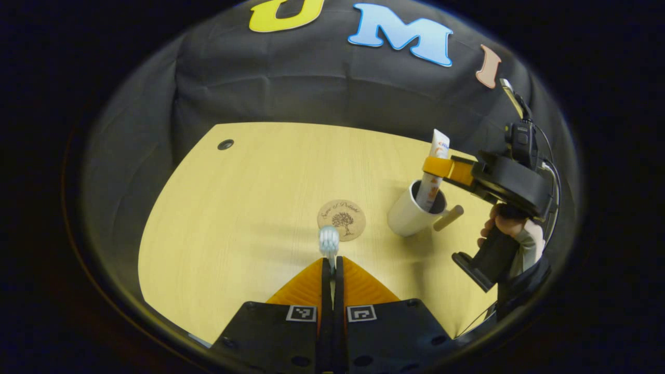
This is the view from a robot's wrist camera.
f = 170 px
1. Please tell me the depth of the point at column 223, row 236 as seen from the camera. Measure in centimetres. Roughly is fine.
31
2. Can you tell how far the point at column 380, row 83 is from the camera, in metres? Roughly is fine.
0.56
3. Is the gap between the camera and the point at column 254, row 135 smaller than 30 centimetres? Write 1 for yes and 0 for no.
0
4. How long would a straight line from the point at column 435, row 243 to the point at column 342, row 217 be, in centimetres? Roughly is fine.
26
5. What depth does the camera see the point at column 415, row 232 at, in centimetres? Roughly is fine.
34
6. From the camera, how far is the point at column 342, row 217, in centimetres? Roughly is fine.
38
